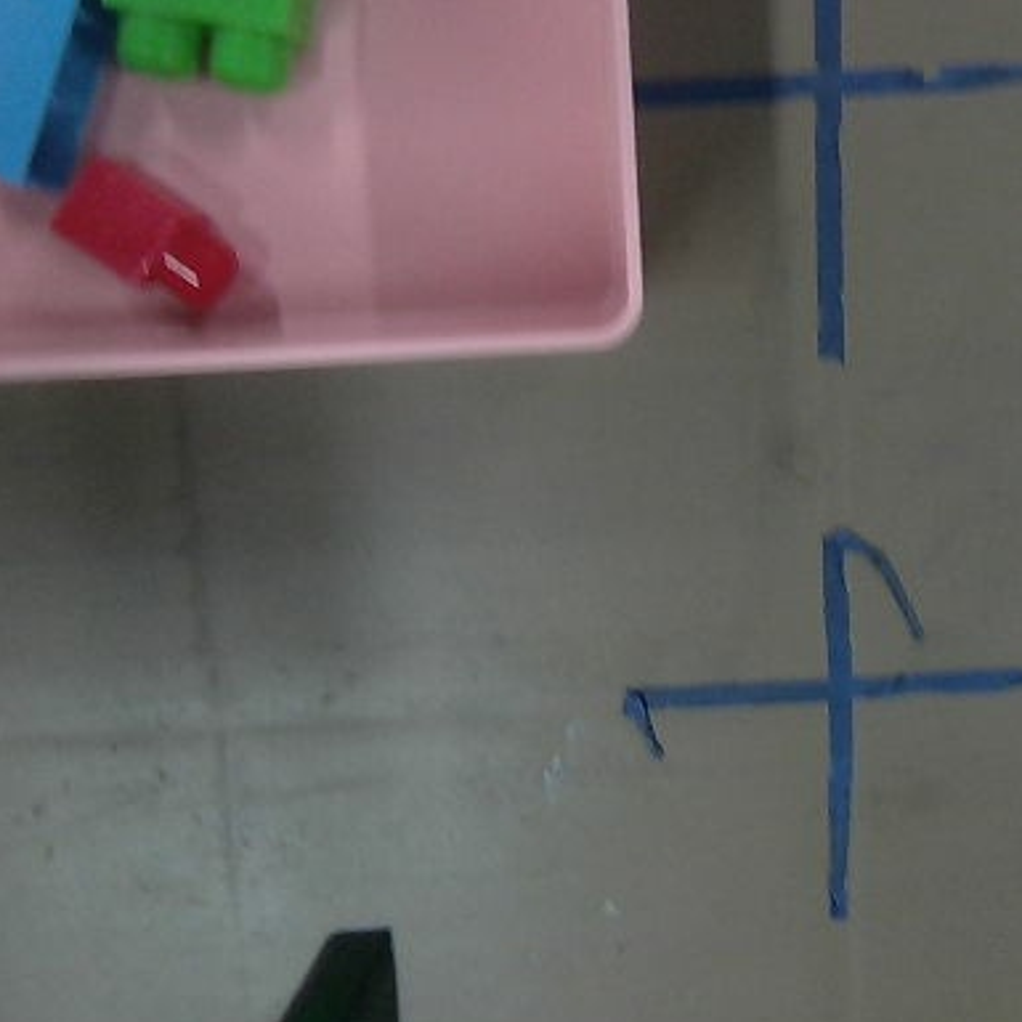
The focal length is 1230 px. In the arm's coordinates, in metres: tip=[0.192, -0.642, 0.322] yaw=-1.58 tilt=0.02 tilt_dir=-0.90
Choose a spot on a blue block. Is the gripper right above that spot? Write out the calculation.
Blue block: pixel (27, 30)
Going straight down, the gripper lands at: (691, 572)
Gap right in the image ≈ -0.220 m
Gap up in the image ≈ 0.198 m
Image right, in the arm's axes = (cos(yaw), sin(yaw)) = (cos(-1.58), sin(-1.58)) = (-0.009, -1.000)
Image up, in the arm's axes = (-sin(yaw), cos(yaw)) = (1.000, -0.009)
Move = gap right * image right + gap up * image up = -0.220 * (-0.009, -1.000) + 0.198 * (1.000, -0.009) = (0.200, 0.218) m
Goal = tip + move = (0.192, -0.642) + (0.200, 0.218) = (0.392, -0.424) m
Length of the move = sqrt(0.200^2 + 0.218^2) = 0.296 m
Lined up (within 0.02 m)? 0.296 >= 0.02, so no
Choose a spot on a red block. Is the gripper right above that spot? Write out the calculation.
Red block: pixel (128, 221)
Going straight down, the gripper lands at: (691, 572)
Gap right in the image ≈ -0.194 m
Gap up in the image ≈ 0.135 m
Image right, in the arm's axes = (cos(yaw), sin(yaw)) = (cos(-1.58), sin(-1.58)) = (-0.009, -1.000)
Image up, in the arm's axes = (-sin(yaw), cos(yaw)) = (1.000, -0.009)
Move = gap right * image right + gap up * image up = -0.194 * (-0.009, -1.000) + 0.135 * (1.000, -0.009) = (0.137, 0.193) m
Goal = tip + move = (0.192, -0.642) + (0.137, 0.193) = (0.329, -0.449) m
Length of the move = sqrt(0.137^2 + 0.193^2) = 0.237 m
Lined up (within 0.02 m)? 0.237 >= 0.02, so no
